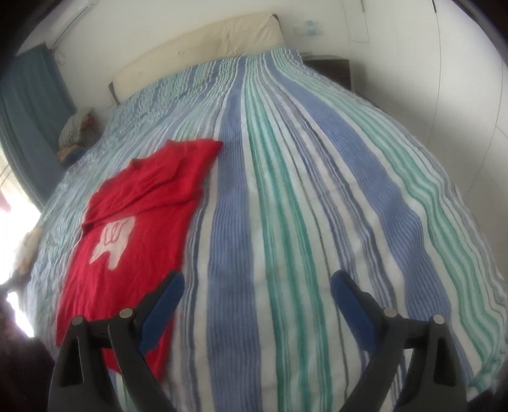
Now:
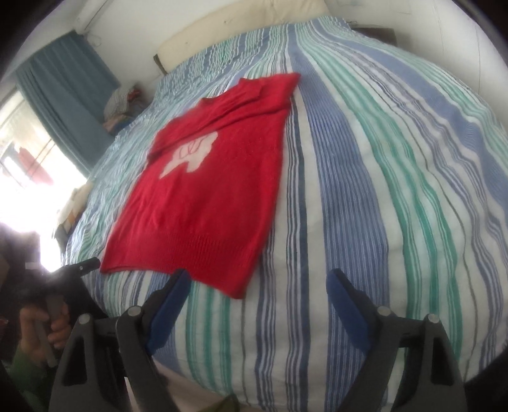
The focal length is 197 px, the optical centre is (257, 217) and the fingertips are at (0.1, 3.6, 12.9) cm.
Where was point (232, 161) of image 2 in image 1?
[140, 271]
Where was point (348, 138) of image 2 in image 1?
[244, 259]
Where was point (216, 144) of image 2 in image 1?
[131, 239]
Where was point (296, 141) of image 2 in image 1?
[193, 258]
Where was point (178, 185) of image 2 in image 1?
[102, 283]
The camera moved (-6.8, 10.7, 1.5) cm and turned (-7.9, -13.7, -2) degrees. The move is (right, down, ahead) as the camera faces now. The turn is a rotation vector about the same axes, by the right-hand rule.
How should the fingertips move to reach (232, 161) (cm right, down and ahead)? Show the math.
In image 1: (140, 271)
Lens distortion: too large to triangulate
Depth by eye ≈ 24.6 cm
Right of the camera ≈ -3.2 cm
Down from the camera ≈ -7.3 cm
Offset = (right, down, depth) − fingertips = (-3.2, -7.3, 24.6) − (0.1, 3.6, 12.9) = (-3.3, -10.9, 11.7) cm
Between the fingers? no
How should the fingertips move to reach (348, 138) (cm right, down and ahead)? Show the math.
In image 1: (244, 259)
Lens distortion: too large to triangulate
Depth by eye ≈ 19.4 cm
Right of the camera ≈ 10.4 cm
Down from the camera ≈ -9.0 cm
Offset = (right, down, depth) − fingertips = (10.4, -9.0, 19.4) − (0.1, 3.6, 12.9) = (10.3, -12.6, 6.5) cm
Between the fingers? no
